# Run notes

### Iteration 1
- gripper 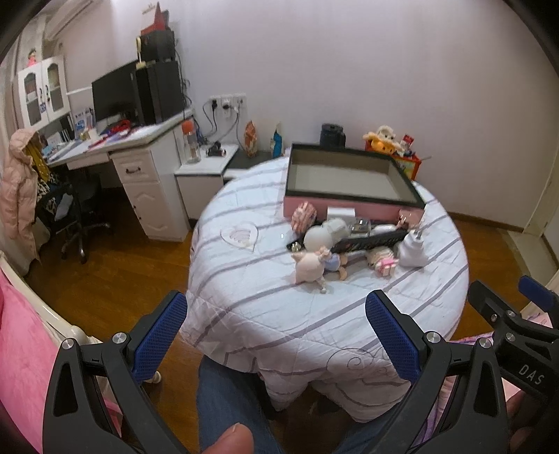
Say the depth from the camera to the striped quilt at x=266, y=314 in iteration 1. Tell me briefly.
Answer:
24.6 cm, roughly.

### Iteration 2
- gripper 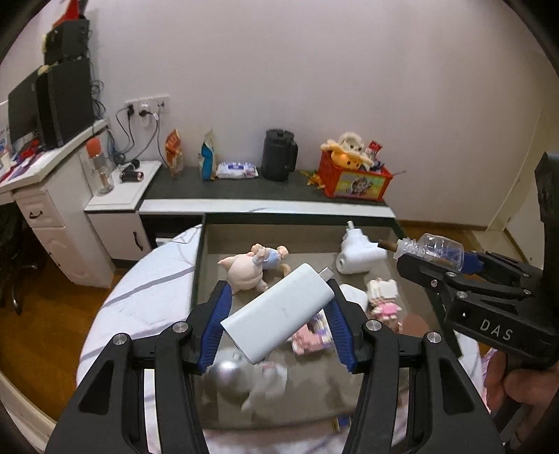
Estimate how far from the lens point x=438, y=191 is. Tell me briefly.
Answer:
133.9 cm from the camera.
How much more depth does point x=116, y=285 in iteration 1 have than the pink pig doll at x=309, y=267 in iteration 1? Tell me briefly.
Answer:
77.8 cm, approximately.
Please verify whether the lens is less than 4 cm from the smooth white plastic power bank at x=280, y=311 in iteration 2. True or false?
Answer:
False.
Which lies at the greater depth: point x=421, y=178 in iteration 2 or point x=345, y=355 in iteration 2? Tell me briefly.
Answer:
Point x=421, y=178 in iteration 2, I'd say.
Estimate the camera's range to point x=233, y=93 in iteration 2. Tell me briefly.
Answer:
Close to 81.0 cm.
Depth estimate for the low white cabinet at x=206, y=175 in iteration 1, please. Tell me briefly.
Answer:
110.9 cm or so.
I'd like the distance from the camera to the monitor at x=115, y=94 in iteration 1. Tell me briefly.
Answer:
I'd estimate 96.3 cm.
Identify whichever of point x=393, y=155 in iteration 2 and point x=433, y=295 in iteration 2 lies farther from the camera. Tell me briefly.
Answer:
Looks like point x=393, y=155 in iteration 2.
